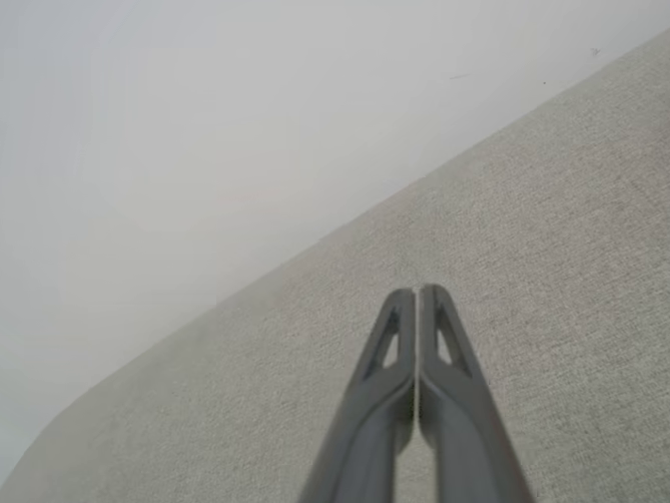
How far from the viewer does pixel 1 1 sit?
0.521 metres

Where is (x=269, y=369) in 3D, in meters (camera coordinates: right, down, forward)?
(-0.043, 0.081, 0.358)

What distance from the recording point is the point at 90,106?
22.81 inches

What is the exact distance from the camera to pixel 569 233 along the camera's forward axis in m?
0.251

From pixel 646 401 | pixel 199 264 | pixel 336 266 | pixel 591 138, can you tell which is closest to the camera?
pixel 646 401

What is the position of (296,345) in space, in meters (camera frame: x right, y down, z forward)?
(-0.025, 0.064, 0.354)

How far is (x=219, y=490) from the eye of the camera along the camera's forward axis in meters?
0.305

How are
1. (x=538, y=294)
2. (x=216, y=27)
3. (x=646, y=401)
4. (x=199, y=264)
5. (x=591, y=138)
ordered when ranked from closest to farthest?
(x=646, y=401) < (x=538, y=294) < (x=591, y=138) < (x=216, y=27) < (x=199, y=264)

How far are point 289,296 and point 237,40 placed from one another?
0.302 m

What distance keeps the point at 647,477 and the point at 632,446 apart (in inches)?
0.44

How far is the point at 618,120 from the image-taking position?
11.63 inches

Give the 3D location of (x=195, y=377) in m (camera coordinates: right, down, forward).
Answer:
(-0.112, 0.102, 0.434)

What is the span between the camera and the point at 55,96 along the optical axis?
0.573m

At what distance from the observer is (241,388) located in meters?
0.366

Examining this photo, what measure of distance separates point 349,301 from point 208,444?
128mm

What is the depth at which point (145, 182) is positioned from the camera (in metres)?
0.623

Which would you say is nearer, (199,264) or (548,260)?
(548,260)

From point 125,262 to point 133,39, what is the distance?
275 mm

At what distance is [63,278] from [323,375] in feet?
1.686

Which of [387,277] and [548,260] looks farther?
[387,277]

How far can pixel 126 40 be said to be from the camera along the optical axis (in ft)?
1.794

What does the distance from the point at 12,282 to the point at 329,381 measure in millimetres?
577

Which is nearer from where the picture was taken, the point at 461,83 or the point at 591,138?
the point at 591,138
